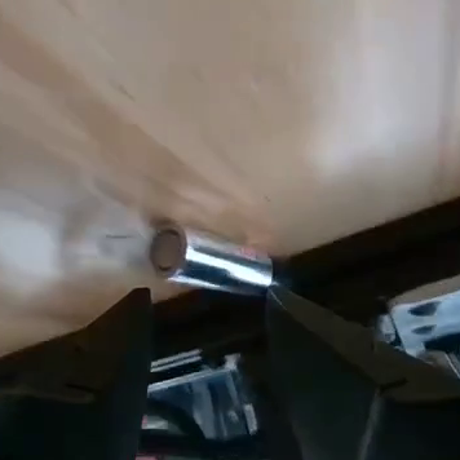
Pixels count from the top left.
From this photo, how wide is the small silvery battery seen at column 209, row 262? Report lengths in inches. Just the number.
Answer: 0.6
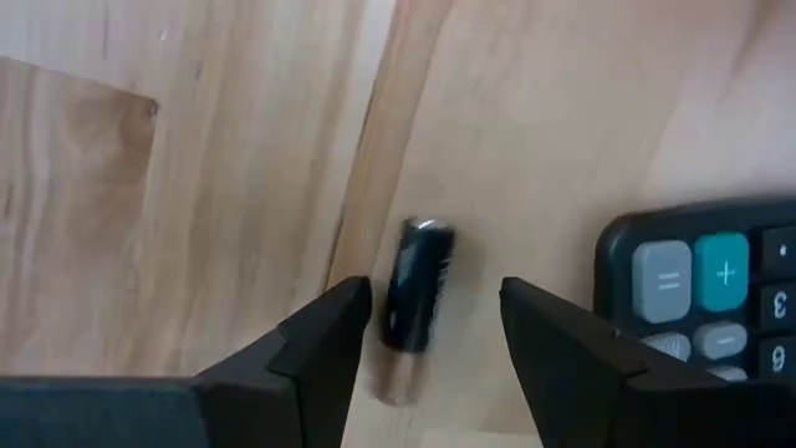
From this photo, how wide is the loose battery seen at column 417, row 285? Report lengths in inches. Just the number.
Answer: 0.5
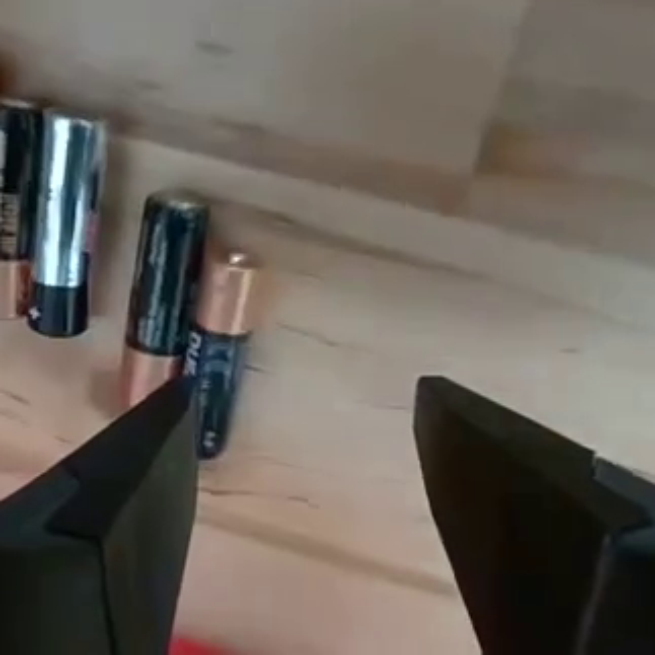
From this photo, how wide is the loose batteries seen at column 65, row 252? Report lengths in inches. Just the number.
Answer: 0.5
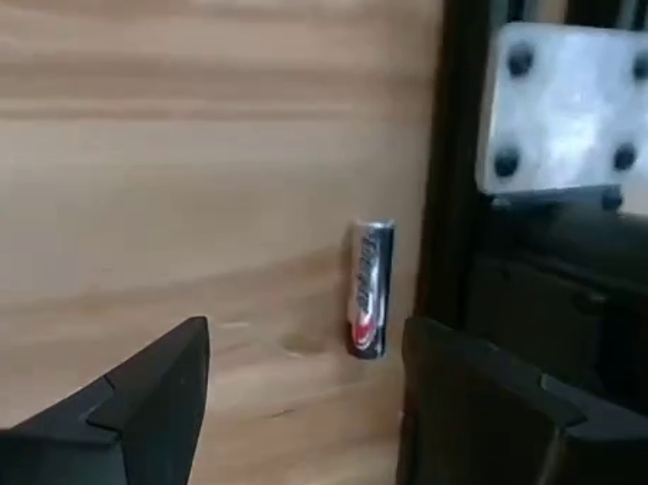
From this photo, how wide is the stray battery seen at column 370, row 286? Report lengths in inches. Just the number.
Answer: 0.6
